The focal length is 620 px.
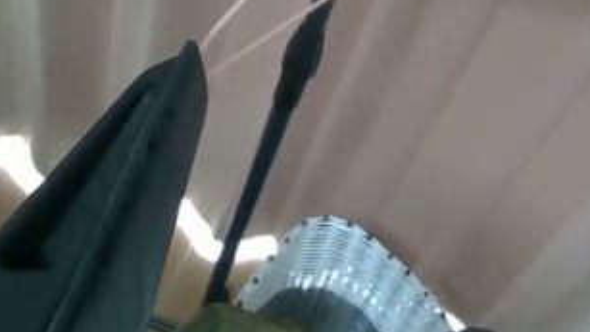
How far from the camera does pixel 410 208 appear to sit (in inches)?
47.96

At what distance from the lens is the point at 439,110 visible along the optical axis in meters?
1.033

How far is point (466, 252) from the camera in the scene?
1.266 m

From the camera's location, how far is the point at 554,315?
1.174m

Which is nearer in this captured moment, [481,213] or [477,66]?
[477,66]

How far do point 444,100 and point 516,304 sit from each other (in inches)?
18.64

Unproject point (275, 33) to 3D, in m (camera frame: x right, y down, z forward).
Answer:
(-0.028, -0.205, 0.962)

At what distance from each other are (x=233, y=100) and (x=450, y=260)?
0.566m

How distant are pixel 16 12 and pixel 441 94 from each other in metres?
0.683

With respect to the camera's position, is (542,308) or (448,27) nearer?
(448,27)

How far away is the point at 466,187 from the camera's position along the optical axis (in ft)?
3.802

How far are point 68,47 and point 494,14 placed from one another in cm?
68.3

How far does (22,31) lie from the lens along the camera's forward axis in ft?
3.454

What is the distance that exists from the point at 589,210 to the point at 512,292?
25.1 centimetres

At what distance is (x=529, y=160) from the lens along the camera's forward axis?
108.4 cm

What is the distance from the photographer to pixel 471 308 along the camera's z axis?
1.374 meters

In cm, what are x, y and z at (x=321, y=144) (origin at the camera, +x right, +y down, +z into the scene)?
(5.1, -4.0, 113.8)

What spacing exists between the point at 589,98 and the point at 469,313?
0.628 metres

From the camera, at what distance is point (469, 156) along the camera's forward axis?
110.2 centimetres

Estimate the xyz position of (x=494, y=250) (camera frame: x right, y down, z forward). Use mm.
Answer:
(409, 174, 1256)
